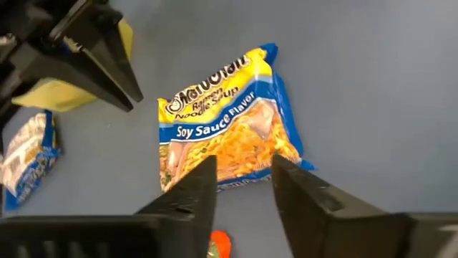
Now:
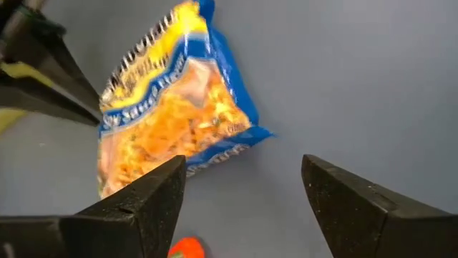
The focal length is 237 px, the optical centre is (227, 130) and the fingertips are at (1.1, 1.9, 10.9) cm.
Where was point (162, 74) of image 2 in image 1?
[232, 104]
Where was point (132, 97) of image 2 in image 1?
[204, 116]
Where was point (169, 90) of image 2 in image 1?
[238, 119]
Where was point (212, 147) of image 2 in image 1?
[266, 169]
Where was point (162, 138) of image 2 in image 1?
[230, 156]
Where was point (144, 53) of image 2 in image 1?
[218, 84]
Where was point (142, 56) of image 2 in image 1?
[216, 86]
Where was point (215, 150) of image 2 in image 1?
[267, 171]
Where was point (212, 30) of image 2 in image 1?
[275, 75]
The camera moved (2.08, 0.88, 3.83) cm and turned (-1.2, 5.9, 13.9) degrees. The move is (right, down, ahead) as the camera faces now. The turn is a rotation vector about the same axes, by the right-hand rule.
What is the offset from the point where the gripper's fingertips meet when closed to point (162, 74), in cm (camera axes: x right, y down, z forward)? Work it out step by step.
Match in image 1: (232, 104)
Lens distortion: small
Corrected for the turn = (232, 104) rotated by (1.2, -5.9, -13.9) degrees = (201, 101)
Parallax in x = 201 - 162 = 39 px
Pixels from centre = 201 - 227 = -26 px
Depth = (focal length * move right - pixels from centre * move ahead) / parallax = (237 * 2.08 - (-26) * 3.83) / 39 = (492.96 - (-99.58)) / 39 = 592.54 / 39 = 15.2 cm
Right of the camera = (x - centre x) * depth / focal length = (162 - 227) * 15.2 / 237 = -4.2 cm
Down from the camera = (y - centre y) * depth / focal length = (74 - 130) * 15.2 / 237 = -3.6 cm
Offset = (right, down, depth) - fingertips = (-4.2, -3.6, 15.2) - (1.1, 1.9, 10.9) = (-5.3, -5.5, 4.3) cm
Is that point where the fingertips would close? no
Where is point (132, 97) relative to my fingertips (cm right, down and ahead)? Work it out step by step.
Match in image 1: (204, 116)
Lens distortion: small
Corrected for the turn = (204, 116) rotated by (1.2, -5.9, -13.9) degrees = (176, 120)
Parallax in x = 176 - 132 = 44 px
Pixels from centre = 176 - 227 = -51 px
Depth = (focal length * move right - pixels from centre * move ahead) / parallax = (237 * 2.08 - (-51) * 3.83) / 44 = (492.96 - (-195.33)) / 44 = 688.29 / 44 = 15.6 cm
Right of the camera = (x - centre x) * depth / focal length = (132 - 227) * 15.6 / 237 = -6.3 cm
Down from the camera = (y - centre y) * depth / focal length = (97 - 130) * 15.6 / 237 = -2.2 cm
Offset = (right, down, depth) - fingertips = (-6.3, -2.2, 15.6) - (1.1, 1.9, 10.9) = (-7.4, -4.1, 4.7) cm
Is that point where the fingertips would close? no
